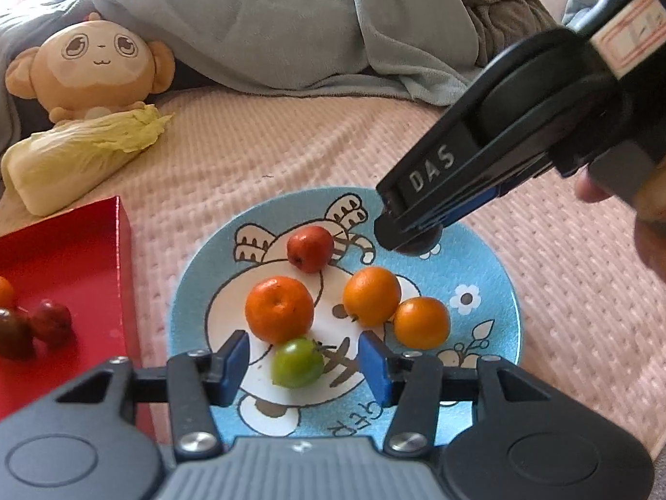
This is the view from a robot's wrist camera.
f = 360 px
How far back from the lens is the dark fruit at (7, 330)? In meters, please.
about 0.17 meters
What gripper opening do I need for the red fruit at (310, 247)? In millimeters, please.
about 32 millimeters
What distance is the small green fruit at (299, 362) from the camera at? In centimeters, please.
about 17 centimeters
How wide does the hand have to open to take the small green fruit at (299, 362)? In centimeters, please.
about 3 centimeters
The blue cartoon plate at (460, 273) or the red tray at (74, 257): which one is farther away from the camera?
the red tray
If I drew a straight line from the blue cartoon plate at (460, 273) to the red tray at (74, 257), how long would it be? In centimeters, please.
about 30 centimeters
